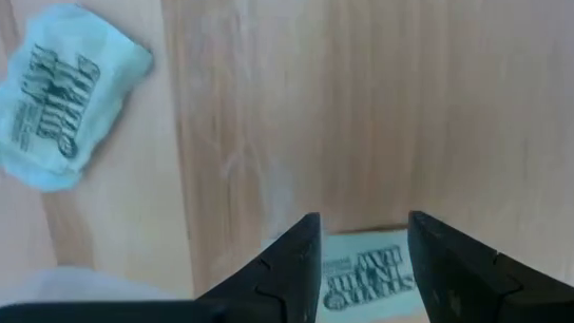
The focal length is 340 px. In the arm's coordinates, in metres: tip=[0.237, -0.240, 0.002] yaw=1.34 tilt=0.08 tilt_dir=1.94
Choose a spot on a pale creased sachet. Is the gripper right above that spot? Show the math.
Pale creased sachet: pixel (63, 95)
Spot straight below the gripper: (360, 216)
Offset right in the picture: about -0.087 m
Offset up in the picture: about 0.040 m
Picture right, in the arm's axes = (cos(yaw), sin(yaw)) = (cos(1.34), sin(1.34)) = (0.229, 0.973)
Picture up, in the arm's axes = (-sin(yaw), cos(yaw)) = (-0.973, 0.229)
Move = offset right * picture right + offset up * picture up = -0.087 * (0.229, 0.973) + 0.040 * (-0.973, 0.229) = (-0.059, -0.075) m
New position = tip + move = (0.237, -0.240) + (-0.059, -0.075) = (0.178, -0.315) m
Length of the move = sqrt((-0.059)^2 + (-0.075)^2) = 0.095 m
Lined up (within 0.02 m)? 0.095 >= 0.02, so no
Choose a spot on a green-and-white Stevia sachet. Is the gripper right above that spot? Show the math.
Green-and-white Stevia sachet: pixel (366, 276)
Spot straight below the gripper: (360, 216)
Offset right in the picture: about 0.002 m
Offset up in the picture: about -0.022 m
Picture right, in the arm's axes = (cos(yaw), sin(yaw)) = (cos(1.34), sin(1.34)) = (0.229, 0.973)
Picture up, in the arm's axes = (-sin(yaw), cos(yaw)) = (-0.973, 0.229)
Move = offset right * picture right + offset up * picture up = 0.002 * (0.229, 0.973) + (-0.022) * (-0.973, 0.229) = (0.022, -0.003) m
New position = tip + move = (0.237, -0.240) + (0.022, -0.003) = (0.259, -0.243) m
Length of the move = sqrt(0.022^2 + (-0.003)^2) = 0.022 m
Lined up (within 0.02 m)? 0.022 >= 0.02, so no
